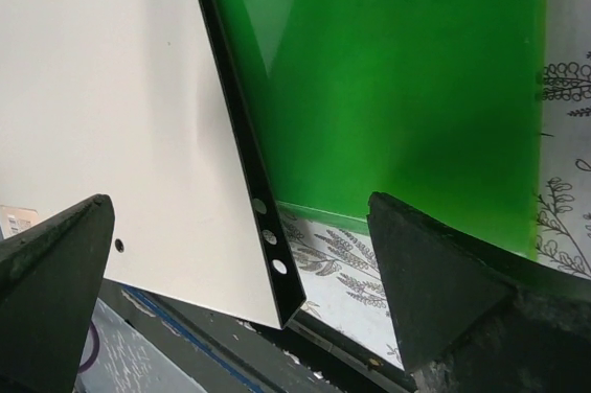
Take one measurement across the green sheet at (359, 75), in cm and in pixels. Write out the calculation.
True size: about 9.9 cm
Edge pixels: (241, 75), (540, 75)
Apparent size = 540 - 241 = 299 px
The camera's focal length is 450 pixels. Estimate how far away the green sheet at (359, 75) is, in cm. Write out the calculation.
Depth = focal length * true size / apparent size = 450 * 9.9 / 299 = 14.9 cm
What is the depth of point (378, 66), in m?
0.14
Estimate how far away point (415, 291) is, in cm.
10.9
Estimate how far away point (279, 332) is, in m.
0.26
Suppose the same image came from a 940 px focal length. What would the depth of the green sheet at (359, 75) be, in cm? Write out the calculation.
Depth = focal length * true size / apparent size = 940 * 9.9 / 299 = 31.1 cm
